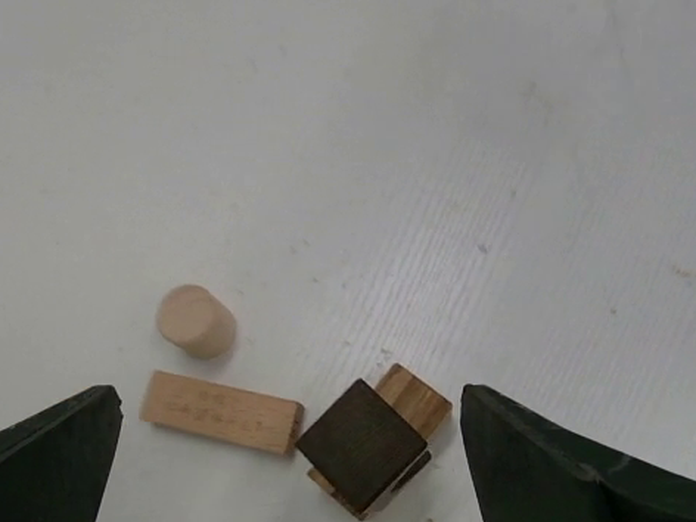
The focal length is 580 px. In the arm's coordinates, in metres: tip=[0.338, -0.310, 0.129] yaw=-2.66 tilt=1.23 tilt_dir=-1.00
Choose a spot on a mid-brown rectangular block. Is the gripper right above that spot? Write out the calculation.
Mid-brown rectangular block: pixel (188, 404)
Where the gripper would land: (312, 420)
Error right in the image ≈ -0.076 m
Error up in the image ≈ 0.024 m
Image right, in the arm's axes = (cos(yaw), sin(yaw)) = (cos(-2.66), sin(-2.66)) = (-0.886, -0.463)
Image up, in the arm's axes = (-sin(yaw), cos(yaw)) = (0.463, -0.886)
Move = error right × image right + error up × image up = -0.076 × (-0.886, -0.463) + 0.024 × (0.463, -0.886) = (0.078, 0.014) m
Target = tip + move = (0.338, -0.310) + (0.078, 0.014) = (0.416, -0.296) m
Length of the move = √(0.078² + 0.014²) = 0.079 m
Lined up (within 0.02 m)? 0.079 ≥ 0.02, so no
